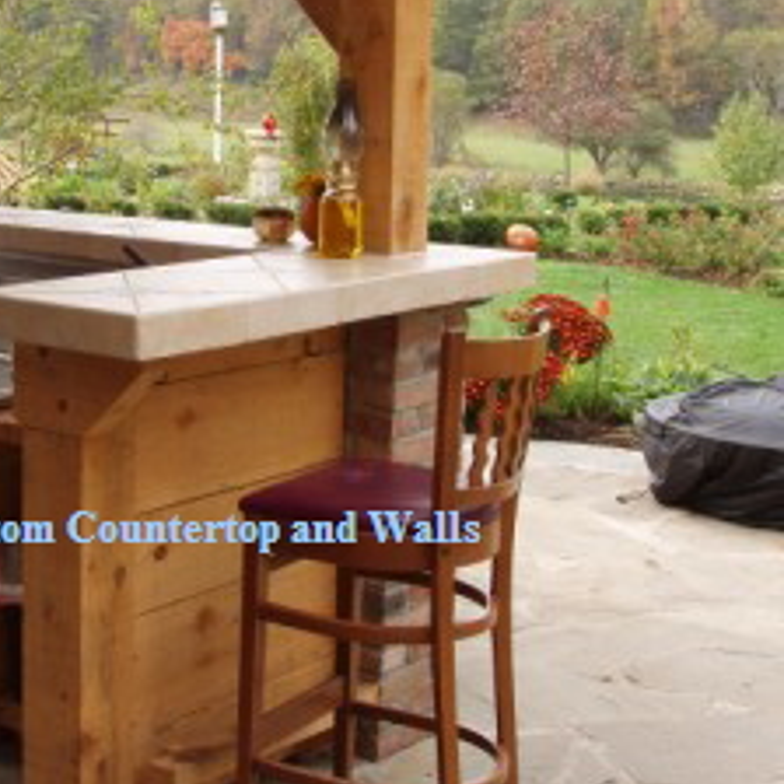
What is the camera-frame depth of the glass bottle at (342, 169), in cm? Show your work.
Edge pixels: (341, 78), (341, 258)
True span across the line of sight ≈ 39.4 cm
Span in pixels = 258 - 78 = 180 px
Focal length ≈ 1520 px
Depth = focal length * true span / span in pixels = 1520 * 39.4 / 180 = 332.7 cm
